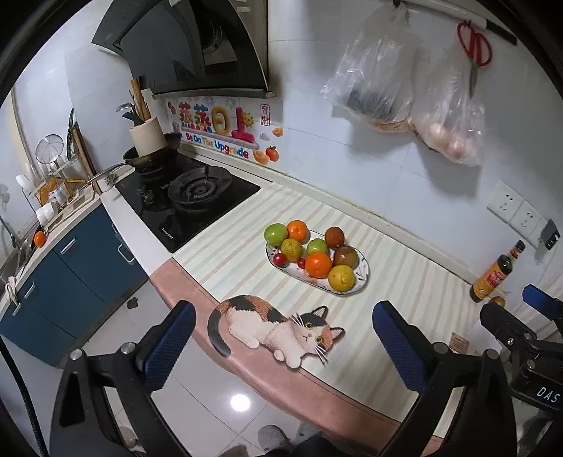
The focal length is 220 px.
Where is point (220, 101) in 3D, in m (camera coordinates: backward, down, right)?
(-0.713, -0.550, -0.250)

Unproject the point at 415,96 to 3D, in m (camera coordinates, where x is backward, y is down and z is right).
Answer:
(-0.311, -0.295, 0.272)

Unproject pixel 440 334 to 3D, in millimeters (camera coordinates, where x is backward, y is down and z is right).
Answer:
(-406, 247, 404)

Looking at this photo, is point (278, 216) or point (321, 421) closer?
point (321, 421)

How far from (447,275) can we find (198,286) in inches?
28.60

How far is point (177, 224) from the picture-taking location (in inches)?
25.55

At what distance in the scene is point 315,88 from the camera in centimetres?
48.4

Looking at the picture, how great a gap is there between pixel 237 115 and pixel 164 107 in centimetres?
64.3

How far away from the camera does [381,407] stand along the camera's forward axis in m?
0.31

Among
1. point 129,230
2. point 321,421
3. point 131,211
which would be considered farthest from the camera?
point 131,211

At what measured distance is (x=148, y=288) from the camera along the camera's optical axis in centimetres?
131.4

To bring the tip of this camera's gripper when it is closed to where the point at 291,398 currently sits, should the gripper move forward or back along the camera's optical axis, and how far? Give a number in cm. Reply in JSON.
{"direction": "forward", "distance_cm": 21.0}

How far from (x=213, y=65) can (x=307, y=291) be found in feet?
2.43

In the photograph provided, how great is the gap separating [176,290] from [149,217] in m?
0.35

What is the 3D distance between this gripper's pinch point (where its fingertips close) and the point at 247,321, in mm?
365

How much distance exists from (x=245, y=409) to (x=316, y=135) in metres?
1.26

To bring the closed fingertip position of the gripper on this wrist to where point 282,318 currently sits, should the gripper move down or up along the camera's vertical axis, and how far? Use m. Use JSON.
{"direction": "down", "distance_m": 0.143}

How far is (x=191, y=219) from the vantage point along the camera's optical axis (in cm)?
66.6

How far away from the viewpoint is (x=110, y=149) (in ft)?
2.64

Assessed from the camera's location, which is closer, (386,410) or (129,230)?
(386,410)

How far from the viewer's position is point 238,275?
536 millimetres

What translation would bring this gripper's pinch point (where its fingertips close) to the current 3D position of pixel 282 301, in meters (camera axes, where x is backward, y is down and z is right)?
(-0.360, 0.111, -0.001)

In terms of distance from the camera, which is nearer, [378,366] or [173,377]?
[378,366]

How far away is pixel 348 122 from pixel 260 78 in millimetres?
269

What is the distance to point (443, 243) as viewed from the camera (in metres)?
0.52

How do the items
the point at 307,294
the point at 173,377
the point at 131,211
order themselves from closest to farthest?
the point at 307,294
the point at 131,211
the point at 173,377

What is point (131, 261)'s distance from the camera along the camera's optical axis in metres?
0.66
